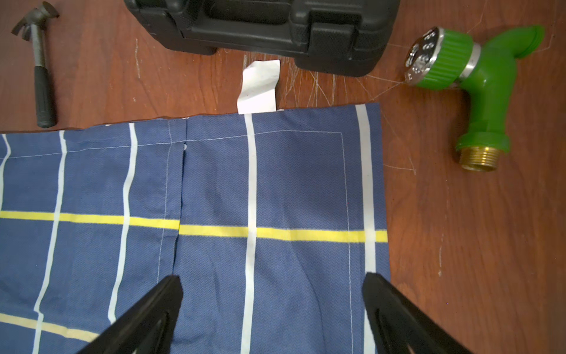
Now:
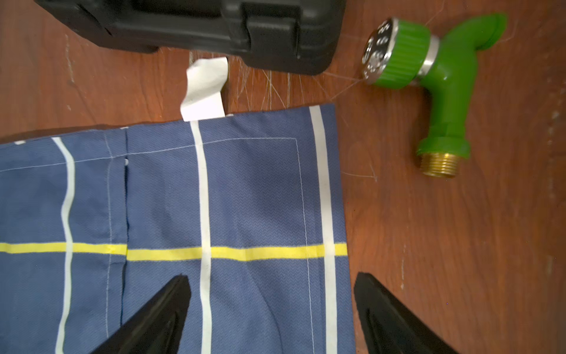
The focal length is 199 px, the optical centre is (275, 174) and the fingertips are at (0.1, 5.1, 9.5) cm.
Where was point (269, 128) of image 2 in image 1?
[317, 123]
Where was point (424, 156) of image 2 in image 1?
[464, 150]
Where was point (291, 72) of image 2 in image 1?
[337, 74]
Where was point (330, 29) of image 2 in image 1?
[384, 34]
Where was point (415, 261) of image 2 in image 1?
[453, 250]
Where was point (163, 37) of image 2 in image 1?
[230, 40]
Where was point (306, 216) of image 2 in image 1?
[348, 203]
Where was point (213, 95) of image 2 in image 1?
[267, 92]
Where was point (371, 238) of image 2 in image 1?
[410, 226]
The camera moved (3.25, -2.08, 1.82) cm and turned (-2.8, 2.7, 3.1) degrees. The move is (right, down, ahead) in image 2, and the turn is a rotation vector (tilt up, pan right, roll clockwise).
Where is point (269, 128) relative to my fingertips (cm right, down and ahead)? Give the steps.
Same point in image 1: (317, 123)
Lens distortion: small
Corrected for the turn = (317, 123) rotated by (2.8, -2.7, -3.1) degrees = (305, 111)
Disparity in x = 305 − 269 = 36 px
Pixels from centre = 305 − 275 = 30 px
Depth = (focal length × move right − pixels from centre × move ahead) / disparity = (199 × 3.25 − 30 × 1.82) / 36 = (646.75 − 54.6) / 36 = 592.15 / 36 = 16.4 cm
Right of the camera ≈ -0.5 cm
Down from the camera ≈ -3.6 cm
Offset = (right, down, depth) − fingertips = (-0.5, -3.6, 16.4) − (0.1, 5.1, 9.5) = (-0.6, -8.7, 6.9) cm
Between the fingers? no
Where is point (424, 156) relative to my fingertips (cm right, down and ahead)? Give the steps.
Same point in image 1: (464, 150)
Lens distortion: small
Corrected for the turn = (464, 150) rotated by (2.8, -2.7, -3.1) degrees = (447, 132)
Disparity in y = 132 − 156 = -24 px
Pixels from centre = 132 − 174 = -42 px
Depth = (focal length × move down − pixels from centre × move ahead) / disparity = (199 × (-2.08) − (-42) × 1.82) / (-24) = (-413.92 − (-76.44)) / (-24) = -337.48 / (-24) = 14.1 cm
Right of the camera ≈ 10.7 cm
Down from the camera ≈ -1.2 cm
Offset = (right, down, depth) − fingertips = (10.7, -1.2, 14.1) − (0.1, 5.1, 9.5) = (10.6, -6.3, 4.6) cm
Between the fingers? no
